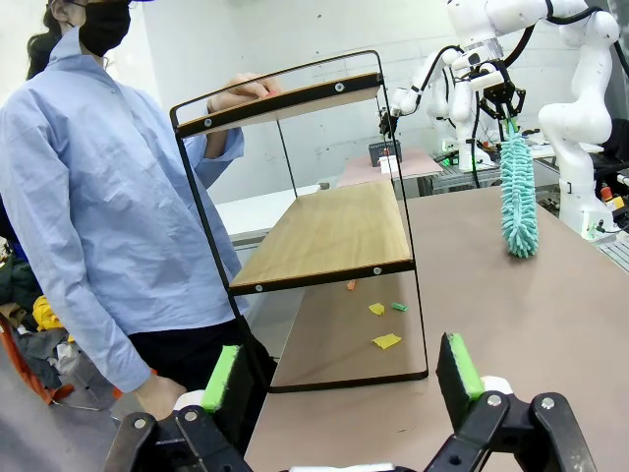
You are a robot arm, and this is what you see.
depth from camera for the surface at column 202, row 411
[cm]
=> About 9.8 centimetres.
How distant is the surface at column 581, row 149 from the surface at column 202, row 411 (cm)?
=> About 109.2 centimetres.
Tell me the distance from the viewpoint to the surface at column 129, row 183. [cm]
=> About 50.0 centimetres.
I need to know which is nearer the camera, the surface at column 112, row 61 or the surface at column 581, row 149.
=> The surface at column 581, row 149.
